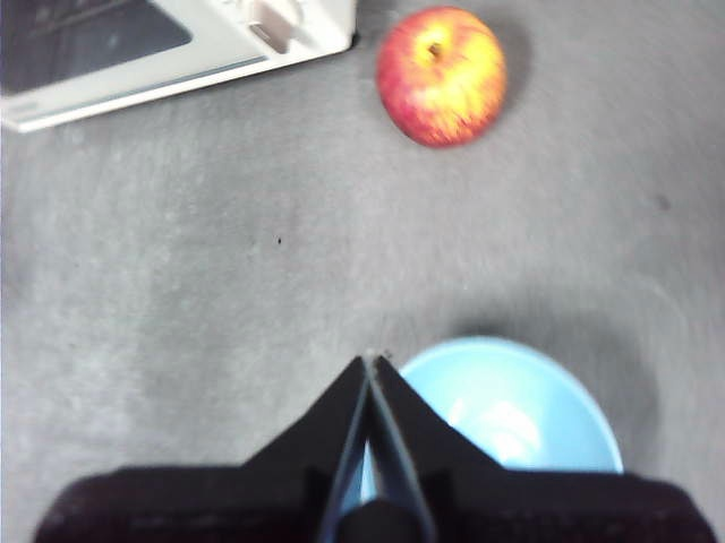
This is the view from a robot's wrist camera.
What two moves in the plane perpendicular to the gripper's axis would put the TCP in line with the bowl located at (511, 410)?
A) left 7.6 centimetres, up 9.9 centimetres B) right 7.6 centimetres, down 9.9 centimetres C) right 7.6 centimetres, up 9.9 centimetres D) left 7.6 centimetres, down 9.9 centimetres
B)
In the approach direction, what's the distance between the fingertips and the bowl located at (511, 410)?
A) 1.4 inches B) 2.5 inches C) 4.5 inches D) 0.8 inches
C)
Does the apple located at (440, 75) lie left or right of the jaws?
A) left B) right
B)
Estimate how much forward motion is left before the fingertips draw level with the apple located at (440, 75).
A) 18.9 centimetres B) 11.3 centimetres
A)
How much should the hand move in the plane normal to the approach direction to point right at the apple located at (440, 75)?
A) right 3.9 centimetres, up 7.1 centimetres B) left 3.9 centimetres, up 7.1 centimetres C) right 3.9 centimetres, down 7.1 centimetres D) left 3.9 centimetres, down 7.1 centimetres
A)
